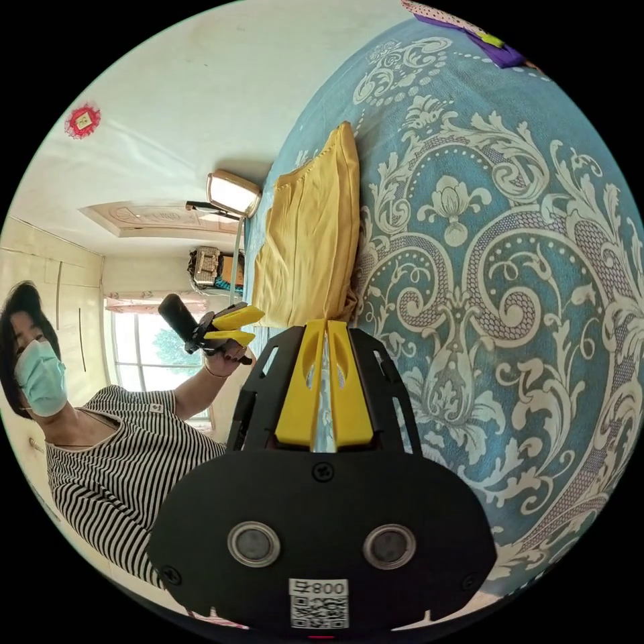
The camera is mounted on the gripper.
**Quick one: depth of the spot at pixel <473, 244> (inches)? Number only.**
3.7

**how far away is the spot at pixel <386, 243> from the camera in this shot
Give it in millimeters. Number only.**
167

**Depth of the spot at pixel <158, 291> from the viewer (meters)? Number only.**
2.423

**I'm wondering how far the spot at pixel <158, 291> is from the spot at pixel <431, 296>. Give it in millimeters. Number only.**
3751

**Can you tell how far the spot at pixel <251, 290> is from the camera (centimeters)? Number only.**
95.9

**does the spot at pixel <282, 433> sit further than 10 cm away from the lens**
No

